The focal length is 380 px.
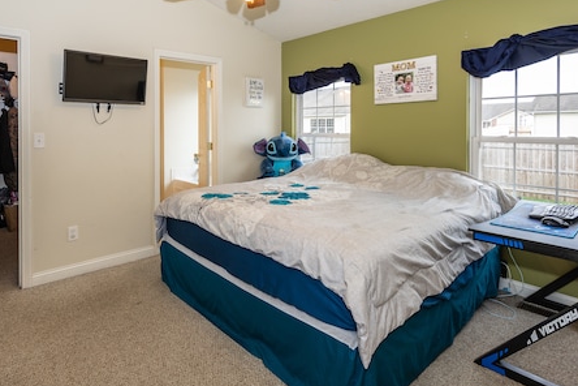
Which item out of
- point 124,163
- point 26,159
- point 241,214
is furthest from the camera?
point 124,163

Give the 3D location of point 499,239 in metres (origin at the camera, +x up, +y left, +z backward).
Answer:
(-0.22, -0.99, -1.96)

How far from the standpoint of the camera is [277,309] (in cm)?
197

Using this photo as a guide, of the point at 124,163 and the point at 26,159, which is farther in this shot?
the point at 124,163

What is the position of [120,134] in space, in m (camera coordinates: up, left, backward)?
(0.53, 1.56, -3.29)

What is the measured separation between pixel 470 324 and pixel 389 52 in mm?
2450

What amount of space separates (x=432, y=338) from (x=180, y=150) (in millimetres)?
4316

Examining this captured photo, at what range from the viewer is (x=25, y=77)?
2.68 m

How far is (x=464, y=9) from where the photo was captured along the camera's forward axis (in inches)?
128

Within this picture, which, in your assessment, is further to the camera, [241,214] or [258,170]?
[258,170]

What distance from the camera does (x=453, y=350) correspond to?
233 centimetres

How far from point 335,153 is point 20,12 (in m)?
3.26

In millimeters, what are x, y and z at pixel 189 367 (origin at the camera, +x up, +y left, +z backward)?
(-940, 548, -2011)

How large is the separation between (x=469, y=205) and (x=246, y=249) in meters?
1.58

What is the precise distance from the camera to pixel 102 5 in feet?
10.1

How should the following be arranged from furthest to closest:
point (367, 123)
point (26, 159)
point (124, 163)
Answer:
point (367, 123), point (124, 163), point (26, 159)

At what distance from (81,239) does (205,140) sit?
1.70 meters

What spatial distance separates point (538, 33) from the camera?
9.54 ft

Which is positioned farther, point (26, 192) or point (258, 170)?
point (258, 170)

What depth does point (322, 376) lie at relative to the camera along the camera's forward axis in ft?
5.71

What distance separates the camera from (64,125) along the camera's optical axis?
2.94 metres

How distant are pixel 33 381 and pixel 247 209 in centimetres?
145

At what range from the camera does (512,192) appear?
3298mm
